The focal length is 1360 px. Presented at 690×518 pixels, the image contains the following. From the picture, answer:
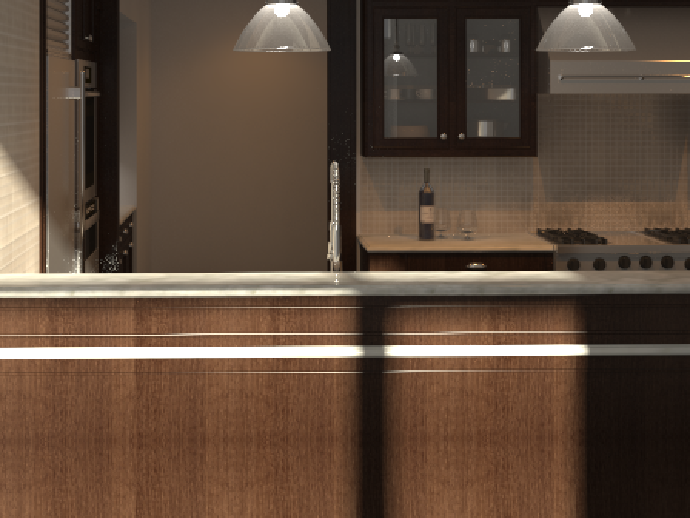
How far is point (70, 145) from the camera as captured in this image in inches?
240

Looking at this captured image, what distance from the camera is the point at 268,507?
4.22m

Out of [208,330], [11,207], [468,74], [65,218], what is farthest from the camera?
[468,74]

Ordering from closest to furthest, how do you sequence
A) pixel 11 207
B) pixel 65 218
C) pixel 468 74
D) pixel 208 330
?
pixel 208 330 → pixel 11 207 → pixel 65 218 → pixel 468 74

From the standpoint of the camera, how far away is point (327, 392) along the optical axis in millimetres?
4196

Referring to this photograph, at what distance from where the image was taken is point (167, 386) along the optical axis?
416 centimetres

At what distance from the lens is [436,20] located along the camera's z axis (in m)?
7.07

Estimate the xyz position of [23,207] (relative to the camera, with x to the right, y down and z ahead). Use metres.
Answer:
(-1.15, -0.18, 4.85)

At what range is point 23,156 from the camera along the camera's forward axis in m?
4.83

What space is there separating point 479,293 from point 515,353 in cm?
21

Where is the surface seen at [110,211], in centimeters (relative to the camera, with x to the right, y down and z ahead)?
(-127, -25, 736)

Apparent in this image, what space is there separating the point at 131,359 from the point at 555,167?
3907 millimetres

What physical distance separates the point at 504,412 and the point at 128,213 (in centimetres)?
497

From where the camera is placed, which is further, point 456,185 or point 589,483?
point 456,185

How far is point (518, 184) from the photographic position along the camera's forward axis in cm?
750

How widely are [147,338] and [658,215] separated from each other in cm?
418

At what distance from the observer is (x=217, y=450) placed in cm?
419

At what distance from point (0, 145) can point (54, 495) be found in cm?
111

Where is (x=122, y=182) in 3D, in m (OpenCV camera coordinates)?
(-1.53, -0.52, 9.31)

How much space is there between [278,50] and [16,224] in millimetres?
1106

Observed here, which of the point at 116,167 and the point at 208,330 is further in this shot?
the point at 116,167

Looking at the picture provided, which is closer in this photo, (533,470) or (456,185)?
(533,470)

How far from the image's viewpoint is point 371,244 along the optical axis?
22.8ft
